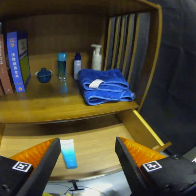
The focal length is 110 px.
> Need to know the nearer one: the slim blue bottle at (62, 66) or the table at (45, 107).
The table is nearer.
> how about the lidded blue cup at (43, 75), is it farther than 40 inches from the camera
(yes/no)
no
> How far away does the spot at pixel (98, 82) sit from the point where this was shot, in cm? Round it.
The spot at pixel (98, 82) sits about 35 centimetres away.
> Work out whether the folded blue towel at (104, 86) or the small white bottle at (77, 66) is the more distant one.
the small white bottle
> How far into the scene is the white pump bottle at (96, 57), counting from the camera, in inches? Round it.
Roughly 19 inches.
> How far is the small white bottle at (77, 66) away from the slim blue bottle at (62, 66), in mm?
It's about 67 millimetres.
